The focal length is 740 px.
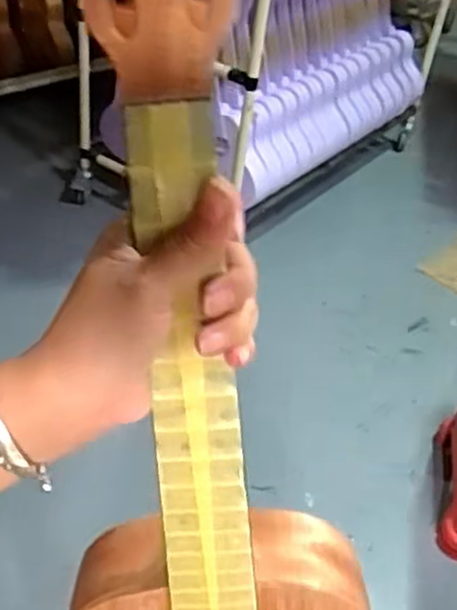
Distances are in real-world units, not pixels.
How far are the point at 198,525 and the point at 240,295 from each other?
0.121m

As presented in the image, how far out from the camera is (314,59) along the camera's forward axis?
7.473 feet

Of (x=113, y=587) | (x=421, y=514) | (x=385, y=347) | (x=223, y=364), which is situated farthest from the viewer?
(x=385, y=347)

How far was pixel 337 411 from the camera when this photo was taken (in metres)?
1.729

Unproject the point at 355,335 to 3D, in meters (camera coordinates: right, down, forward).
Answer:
(0.329, 0.088, 1.952)

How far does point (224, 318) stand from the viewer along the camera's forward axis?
12.05 inches

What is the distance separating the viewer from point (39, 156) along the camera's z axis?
2593 mm

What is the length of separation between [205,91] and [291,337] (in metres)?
1.641

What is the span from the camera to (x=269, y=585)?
372 mm

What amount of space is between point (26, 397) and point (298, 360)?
1574 mm

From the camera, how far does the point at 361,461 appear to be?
1.642 meters

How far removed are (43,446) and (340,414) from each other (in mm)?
1473

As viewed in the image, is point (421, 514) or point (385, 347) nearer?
point (421, 514)

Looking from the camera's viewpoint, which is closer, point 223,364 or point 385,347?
point 223,364

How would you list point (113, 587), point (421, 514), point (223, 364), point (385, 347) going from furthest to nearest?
point (385, 347)
point (421, 514)
point (113, 587)
point (223, 364)

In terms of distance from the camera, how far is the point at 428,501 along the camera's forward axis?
1.570m

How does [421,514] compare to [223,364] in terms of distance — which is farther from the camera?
[421,514]

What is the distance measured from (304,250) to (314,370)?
511mm

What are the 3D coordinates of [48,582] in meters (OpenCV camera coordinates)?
(-0.323, 0.499, 1.268)

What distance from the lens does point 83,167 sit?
2284mm

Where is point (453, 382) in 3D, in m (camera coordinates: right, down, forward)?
(0.541, 0.195, 1.800)

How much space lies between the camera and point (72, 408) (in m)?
0.295

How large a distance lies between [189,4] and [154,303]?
0.110 metres
